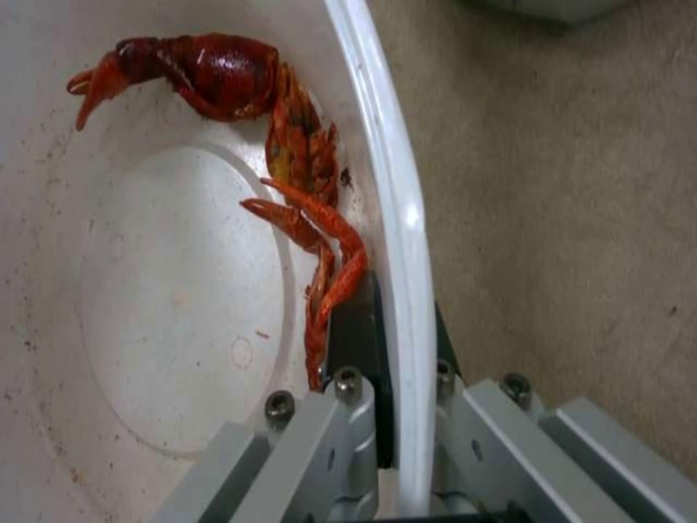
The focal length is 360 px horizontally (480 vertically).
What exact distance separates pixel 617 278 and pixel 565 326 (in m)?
0.096

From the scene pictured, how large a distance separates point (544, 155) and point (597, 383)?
301mm

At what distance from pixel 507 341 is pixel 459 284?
116 millimetres

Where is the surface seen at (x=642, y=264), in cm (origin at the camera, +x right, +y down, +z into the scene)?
(46.8, 0.0, 56.0)

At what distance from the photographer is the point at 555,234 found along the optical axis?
615 millimetres

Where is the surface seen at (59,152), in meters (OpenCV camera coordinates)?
(-0.149, -0.043, 0.179)

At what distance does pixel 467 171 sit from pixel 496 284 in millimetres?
169

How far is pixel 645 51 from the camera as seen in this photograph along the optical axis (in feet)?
1.819

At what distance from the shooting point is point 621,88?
22.42 inches

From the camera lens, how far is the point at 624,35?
0.566 m

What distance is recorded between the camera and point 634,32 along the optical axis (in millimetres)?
560

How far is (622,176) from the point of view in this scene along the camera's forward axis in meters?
0.572

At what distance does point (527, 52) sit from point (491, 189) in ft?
0.622

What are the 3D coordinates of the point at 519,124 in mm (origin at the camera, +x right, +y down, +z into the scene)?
(306, -188, 633)

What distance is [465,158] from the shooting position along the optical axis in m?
0.673

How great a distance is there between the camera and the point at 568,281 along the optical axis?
60.7cm

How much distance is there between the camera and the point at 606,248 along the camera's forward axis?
58.3 cm

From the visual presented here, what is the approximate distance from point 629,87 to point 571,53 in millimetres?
97
